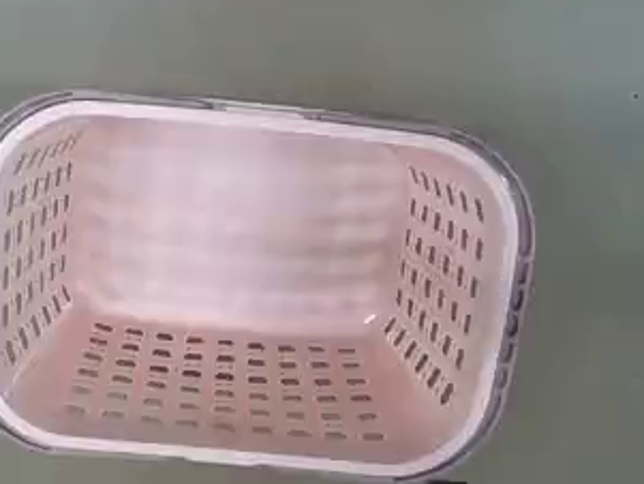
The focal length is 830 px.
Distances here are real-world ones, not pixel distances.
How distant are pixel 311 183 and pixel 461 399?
0.643 ft

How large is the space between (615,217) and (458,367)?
22.1 cm

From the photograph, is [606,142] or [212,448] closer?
[212,448]

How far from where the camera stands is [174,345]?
0.579 m

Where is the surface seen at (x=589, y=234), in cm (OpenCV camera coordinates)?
(19.7, -0.6, 64.1)

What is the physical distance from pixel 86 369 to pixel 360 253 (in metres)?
0.214

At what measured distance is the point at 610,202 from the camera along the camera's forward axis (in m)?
0.638

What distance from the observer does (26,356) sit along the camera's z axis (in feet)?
1.576

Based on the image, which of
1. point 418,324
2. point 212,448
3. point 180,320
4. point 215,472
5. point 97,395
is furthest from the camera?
point 215,472

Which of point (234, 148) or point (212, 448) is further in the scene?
point (234, 148)

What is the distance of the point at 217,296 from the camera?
0.611m

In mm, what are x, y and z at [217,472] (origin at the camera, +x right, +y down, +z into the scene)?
(-83, 180, 651)

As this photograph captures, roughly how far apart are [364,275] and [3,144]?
30.0 centimetres

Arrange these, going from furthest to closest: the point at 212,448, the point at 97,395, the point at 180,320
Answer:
the point at 180,320, the point at 97,395, the point at 212,448

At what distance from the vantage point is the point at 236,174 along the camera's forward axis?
591 millimetres

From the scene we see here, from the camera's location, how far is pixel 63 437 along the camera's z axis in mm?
449

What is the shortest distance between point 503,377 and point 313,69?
0.253 metres

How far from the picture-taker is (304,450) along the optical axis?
476 millimetres

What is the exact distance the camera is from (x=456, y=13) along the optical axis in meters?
0.591

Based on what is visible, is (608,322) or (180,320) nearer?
(180,320)

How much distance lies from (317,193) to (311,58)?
0.314ft

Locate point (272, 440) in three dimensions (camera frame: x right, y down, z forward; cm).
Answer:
(-2.9, 11.4, 48.1)

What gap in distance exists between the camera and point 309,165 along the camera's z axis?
59.5 cm
